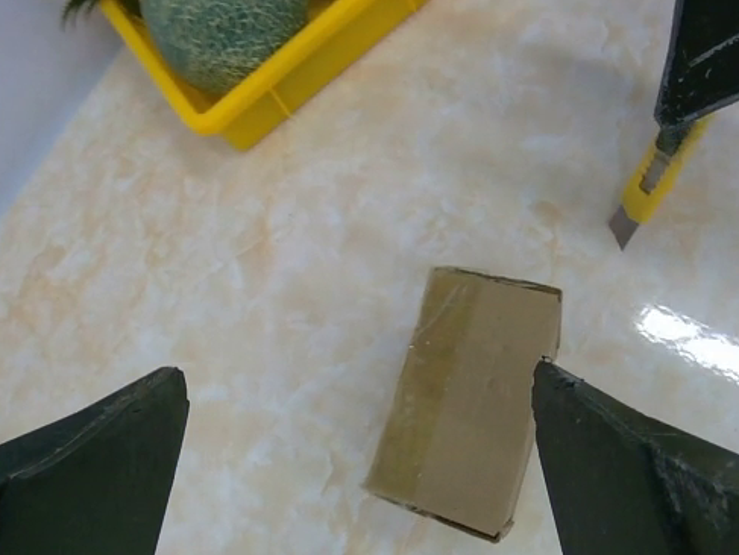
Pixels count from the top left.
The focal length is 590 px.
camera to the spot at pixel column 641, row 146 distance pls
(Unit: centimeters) That's 38.6 cm.
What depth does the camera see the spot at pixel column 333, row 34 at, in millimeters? Around 430 mm.
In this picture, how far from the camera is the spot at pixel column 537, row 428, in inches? Close to 5.6 in.
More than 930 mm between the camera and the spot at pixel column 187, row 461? No.
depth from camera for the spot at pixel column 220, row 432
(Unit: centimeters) Around 40.0 cm.
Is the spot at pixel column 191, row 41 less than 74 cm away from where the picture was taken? Yes.
